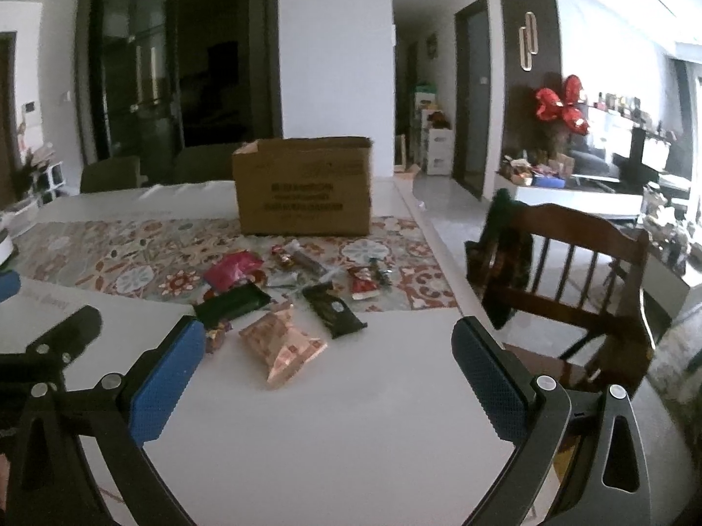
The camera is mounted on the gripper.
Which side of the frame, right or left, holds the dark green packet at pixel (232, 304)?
left
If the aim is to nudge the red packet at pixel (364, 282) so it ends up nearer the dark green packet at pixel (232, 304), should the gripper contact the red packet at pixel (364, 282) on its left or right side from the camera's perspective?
right
